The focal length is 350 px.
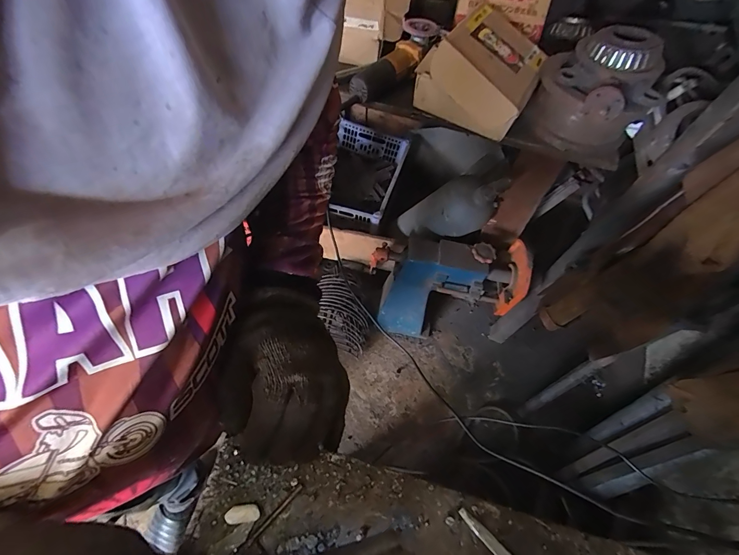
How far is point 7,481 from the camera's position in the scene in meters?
0.200

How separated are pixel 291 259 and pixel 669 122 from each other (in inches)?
29.79

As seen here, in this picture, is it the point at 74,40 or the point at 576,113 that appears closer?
the point at 74,40

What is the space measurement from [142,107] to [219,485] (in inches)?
10.84

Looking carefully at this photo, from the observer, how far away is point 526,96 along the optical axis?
711 mm

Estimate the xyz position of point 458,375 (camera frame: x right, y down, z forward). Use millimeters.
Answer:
(319, 351, 1258)

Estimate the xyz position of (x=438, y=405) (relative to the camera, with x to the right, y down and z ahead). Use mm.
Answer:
(231, 427, 1180)

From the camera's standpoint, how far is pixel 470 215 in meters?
0.937

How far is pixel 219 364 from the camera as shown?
11.76 inches

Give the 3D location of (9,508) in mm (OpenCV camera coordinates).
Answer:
(-213, 137, 209)

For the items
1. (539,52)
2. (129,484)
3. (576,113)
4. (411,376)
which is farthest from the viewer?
(411,376)

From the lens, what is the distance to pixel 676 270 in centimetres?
54.3

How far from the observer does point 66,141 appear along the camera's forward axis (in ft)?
0.448

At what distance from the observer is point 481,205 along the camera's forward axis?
2.979ft

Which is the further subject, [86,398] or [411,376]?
[411,376]

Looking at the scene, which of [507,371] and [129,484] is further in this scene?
[507,371]

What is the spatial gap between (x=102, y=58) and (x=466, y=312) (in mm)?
1338

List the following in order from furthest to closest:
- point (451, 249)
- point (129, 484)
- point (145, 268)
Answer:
point (451, 249)
point (129, 484)
point (145, 268)

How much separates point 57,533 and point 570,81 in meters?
0.888

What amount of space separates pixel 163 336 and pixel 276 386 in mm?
94

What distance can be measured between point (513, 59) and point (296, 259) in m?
0.682

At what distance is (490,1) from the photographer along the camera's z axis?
2.626ft

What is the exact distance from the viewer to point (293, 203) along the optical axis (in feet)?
1.181
